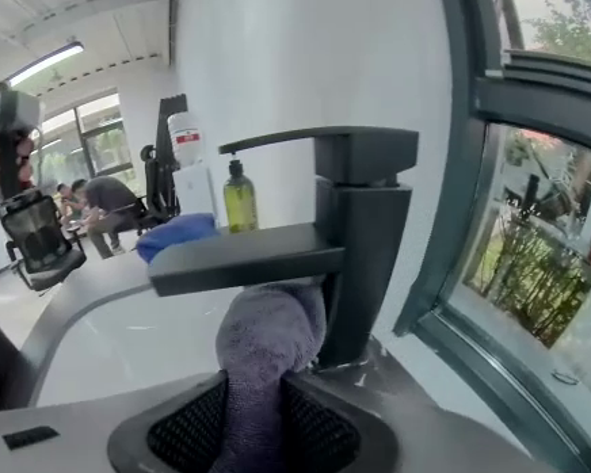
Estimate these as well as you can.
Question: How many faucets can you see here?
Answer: Just one.

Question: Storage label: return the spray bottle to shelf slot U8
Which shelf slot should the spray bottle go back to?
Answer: Slot U8.

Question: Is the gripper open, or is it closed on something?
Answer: The gripper is closed around a piece of cloth, with its jaws held apart by it.

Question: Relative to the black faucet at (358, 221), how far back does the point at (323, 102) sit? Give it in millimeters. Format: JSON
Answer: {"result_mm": 228}

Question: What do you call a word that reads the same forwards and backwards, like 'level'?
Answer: A word that reads the same in both directions is called a palindrome.

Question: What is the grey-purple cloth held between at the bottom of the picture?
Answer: The grey-purple cloth is between the two dark jaws of the gripper.

